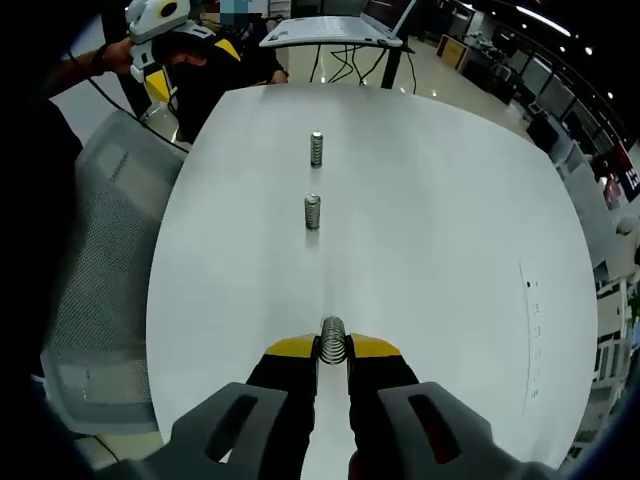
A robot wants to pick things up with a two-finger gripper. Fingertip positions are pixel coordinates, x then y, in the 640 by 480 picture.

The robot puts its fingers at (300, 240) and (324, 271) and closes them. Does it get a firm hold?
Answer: No

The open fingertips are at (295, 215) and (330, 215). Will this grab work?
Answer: Yes

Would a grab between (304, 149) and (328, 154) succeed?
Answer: Yes

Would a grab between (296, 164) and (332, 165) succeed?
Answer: No

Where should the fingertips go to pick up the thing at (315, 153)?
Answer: [[306, 153], [326, 150]]

